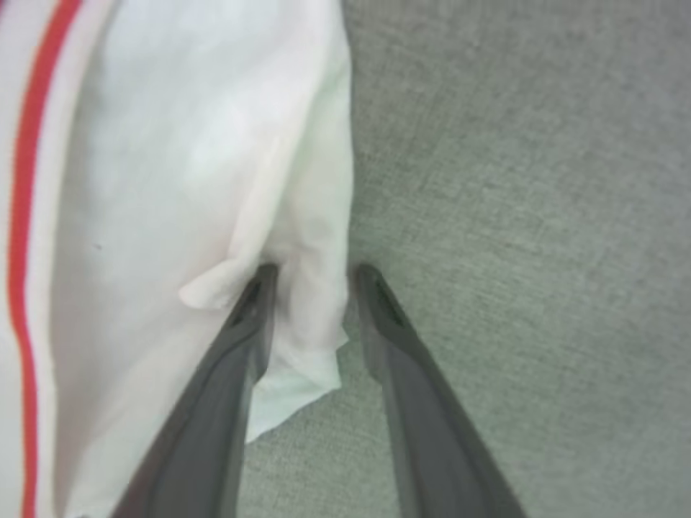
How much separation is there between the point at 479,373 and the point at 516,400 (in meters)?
0.01

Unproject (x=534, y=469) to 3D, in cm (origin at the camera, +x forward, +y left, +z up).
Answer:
(11.3, -5.9, -6.6)

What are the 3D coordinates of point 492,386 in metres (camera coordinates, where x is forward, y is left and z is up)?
(0.100, -0.040, -0.035)

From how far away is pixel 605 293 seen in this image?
0.09m

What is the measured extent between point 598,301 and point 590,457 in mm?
56

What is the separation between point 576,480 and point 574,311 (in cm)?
6.3

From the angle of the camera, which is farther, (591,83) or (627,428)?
(627,428)

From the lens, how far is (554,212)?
8.4 centimetres

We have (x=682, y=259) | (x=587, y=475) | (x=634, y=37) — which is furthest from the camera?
(x=587, y=475)

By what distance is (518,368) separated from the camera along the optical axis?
0.10 metres

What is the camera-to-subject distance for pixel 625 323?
0.10 metres

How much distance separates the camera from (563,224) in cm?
8.6

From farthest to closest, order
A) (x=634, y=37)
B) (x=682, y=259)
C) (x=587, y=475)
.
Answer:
(x=587, y=475)
(x=682, y=259)
(x=634, y=37)

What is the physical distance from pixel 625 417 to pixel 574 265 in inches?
2.29

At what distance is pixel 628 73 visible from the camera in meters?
0.07

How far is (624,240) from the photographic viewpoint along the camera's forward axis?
8.8cm

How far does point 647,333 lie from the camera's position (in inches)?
3.94

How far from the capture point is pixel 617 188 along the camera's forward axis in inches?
3.27

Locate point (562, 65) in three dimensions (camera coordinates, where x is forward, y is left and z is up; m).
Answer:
(0.074, -0.044, 0.040)

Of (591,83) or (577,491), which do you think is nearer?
(591,83)

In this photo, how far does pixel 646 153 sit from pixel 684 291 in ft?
0.14

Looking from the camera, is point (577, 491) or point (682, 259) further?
point (577, 491)

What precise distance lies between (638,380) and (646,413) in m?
0.01
